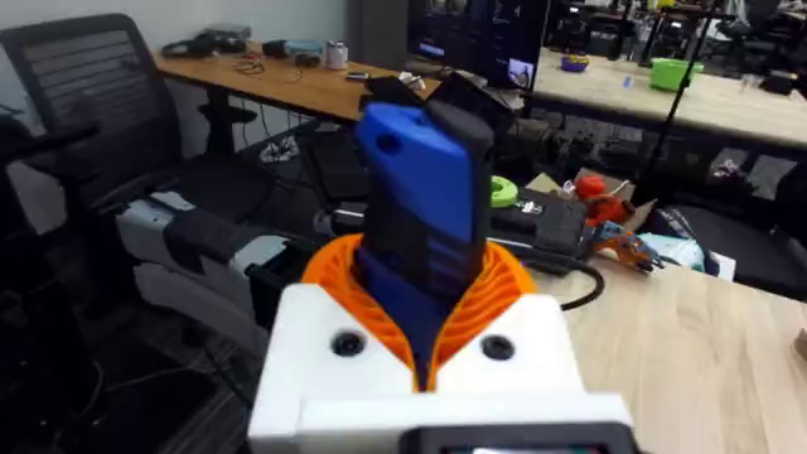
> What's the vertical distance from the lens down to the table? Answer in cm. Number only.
44
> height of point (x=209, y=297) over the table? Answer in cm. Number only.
13
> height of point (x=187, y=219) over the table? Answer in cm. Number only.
19
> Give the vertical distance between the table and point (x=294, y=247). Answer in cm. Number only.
19
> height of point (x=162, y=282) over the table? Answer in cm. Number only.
12
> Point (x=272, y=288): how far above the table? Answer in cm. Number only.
19
